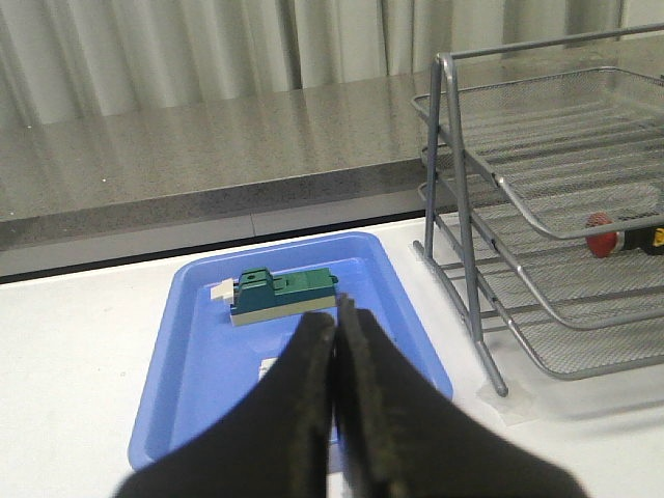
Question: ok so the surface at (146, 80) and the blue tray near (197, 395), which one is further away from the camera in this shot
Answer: the surface at (146, 80)

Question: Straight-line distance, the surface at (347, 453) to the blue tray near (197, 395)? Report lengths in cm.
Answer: about 42.8 centimeters

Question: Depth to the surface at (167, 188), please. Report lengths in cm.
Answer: about 73.4 centimeters

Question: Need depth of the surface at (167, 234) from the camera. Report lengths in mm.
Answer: about 739 millimeters

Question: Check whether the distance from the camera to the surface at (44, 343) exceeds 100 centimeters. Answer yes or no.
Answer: no

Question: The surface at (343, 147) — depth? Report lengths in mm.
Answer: about 807 millimeters

